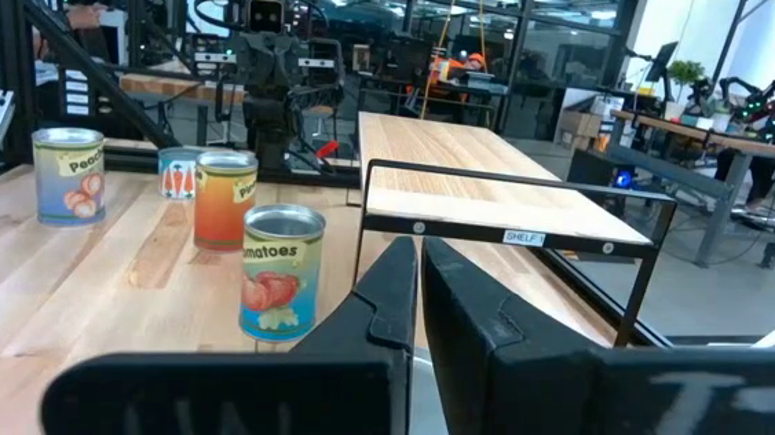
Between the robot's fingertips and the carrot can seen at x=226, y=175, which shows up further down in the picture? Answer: the robot's fingertips
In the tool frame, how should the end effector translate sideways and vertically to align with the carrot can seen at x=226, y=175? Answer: 0.176 m to the left, 0.097 m down
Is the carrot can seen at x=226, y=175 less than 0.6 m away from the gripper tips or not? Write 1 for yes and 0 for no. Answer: 1
